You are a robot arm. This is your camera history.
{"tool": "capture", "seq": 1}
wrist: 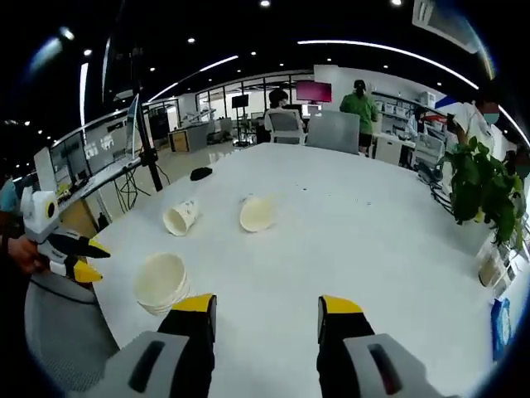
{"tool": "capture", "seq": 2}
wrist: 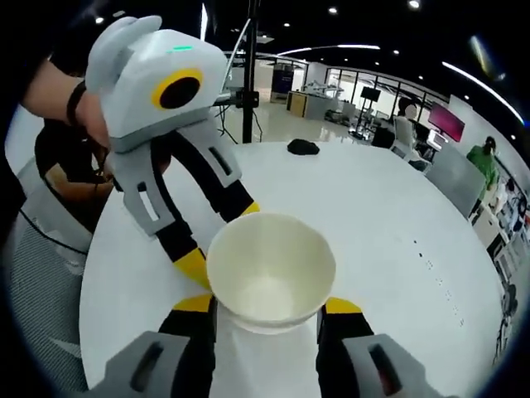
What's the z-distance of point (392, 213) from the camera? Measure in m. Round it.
0.3
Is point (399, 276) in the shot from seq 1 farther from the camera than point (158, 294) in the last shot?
yes
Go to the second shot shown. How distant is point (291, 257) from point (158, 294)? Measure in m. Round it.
0.2
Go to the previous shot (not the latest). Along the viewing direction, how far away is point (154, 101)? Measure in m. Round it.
4.5
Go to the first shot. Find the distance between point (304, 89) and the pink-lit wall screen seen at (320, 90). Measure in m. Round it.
0.3
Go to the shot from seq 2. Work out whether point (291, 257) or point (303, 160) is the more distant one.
point (303, 160)
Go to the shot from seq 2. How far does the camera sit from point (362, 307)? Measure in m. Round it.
0.2
